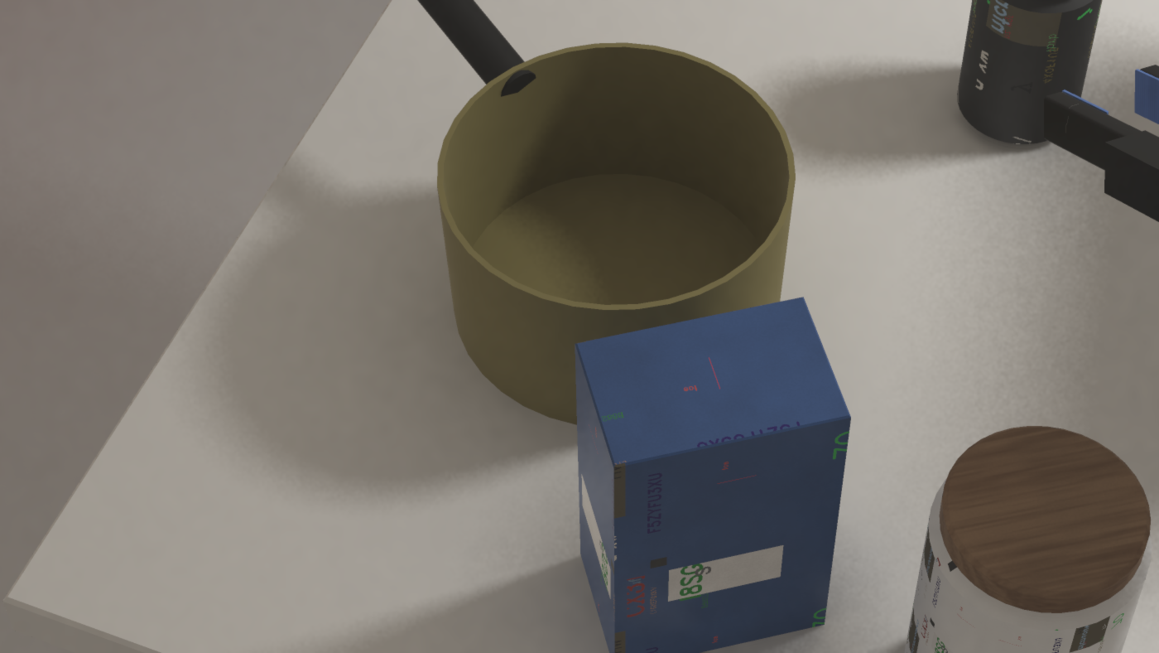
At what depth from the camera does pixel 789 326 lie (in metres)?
0.965

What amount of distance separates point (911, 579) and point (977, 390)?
116mm

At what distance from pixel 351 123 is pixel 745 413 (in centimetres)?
40.1

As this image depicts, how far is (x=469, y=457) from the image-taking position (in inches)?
44.26

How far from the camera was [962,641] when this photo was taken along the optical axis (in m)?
0.942

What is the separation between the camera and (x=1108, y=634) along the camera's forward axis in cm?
92.8

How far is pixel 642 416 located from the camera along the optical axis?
0.938 m

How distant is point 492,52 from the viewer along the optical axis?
1157 mm

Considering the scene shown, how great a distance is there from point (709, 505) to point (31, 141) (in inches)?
59.21

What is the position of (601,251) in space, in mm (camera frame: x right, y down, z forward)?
(11, -38, 1197)

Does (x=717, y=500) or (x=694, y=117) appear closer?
(x=717, y=500)

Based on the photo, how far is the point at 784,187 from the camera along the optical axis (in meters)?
1.127

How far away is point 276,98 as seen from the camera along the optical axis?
2350 mm

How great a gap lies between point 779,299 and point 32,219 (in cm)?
127.2

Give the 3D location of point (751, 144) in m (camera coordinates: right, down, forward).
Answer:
(0.085, -0.090, 1.161)

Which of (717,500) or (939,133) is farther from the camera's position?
(939,133)

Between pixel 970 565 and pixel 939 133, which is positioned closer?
pixel 970 565

